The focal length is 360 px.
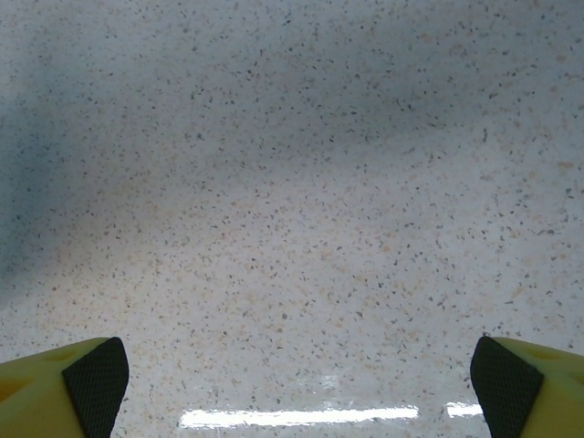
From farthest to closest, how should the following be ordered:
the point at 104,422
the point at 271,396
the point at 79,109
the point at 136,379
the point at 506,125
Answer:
1. the point at 79,109
2. the point at 136,379
3. the point at 271,396
4. the point at 506,125
5. the point at 104,422

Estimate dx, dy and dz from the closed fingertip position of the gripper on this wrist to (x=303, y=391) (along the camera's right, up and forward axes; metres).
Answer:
(0.005, -0.077, 0.144)

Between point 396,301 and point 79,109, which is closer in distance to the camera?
point 396,301

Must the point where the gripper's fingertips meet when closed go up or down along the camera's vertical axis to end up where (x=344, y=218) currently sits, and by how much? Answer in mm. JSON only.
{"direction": "up", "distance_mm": 37}

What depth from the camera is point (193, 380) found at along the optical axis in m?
0.260

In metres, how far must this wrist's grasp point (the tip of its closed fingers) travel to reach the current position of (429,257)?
0.150

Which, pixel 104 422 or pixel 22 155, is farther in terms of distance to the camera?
pixel 22 155

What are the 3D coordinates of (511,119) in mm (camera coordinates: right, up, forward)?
(128, 61, 208)

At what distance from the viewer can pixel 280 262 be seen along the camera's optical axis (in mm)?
244

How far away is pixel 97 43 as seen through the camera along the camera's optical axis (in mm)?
295

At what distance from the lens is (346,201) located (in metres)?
0.233

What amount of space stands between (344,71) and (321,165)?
64 mm

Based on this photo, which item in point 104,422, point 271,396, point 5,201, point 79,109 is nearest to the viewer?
point 104,422

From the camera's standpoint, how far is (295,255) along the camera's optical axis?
0.242 meters

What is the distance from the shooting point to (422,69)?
0.223 m

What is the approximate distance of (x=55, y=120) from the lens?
1.001 feet

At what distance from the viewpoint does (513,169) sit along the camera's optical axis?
0.207 metres

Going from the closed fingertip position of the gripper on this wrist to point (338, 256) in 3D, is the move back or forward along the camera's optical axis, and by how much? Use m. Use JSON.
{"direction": "forward", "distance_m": 0.140}

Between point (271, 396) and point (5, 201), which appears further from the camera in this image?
point (5, 201)

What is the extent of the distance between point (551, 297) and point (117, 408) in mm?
220

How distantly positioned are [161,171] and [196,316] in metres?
0.113

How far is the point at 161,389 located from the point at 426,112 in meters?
0.270

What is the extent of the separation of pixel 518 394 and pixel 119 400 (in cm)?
9.5

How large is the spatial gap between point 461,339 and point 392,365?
0.144ft

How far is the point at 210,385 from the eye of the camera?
25.6 cm

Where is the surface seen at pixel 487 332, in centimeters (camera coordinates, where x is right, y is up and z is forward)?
(11.4, -6.4, 20.7)

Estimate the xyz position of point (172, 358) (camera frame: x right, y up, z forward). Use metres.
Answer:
(-0.091, -0.101, 0.265)
